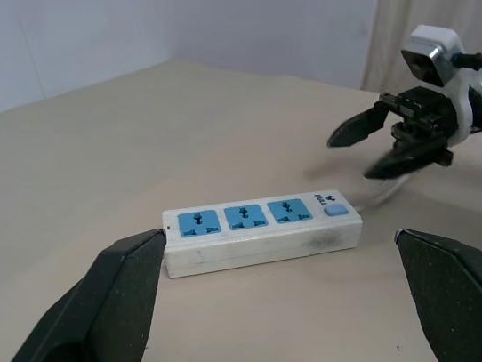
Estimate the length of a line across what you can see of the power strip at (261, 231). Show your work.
Actual span ≈ 6.0 cm
Opposite edges: (257, 199), (266, 262)
Apparent span = √((266 − 257)² + (262 − 199)²) = 64 px
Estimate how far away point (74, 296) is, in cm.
6.6
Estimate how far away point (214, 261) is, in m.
0.293
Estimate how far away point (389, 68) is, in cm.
105.8
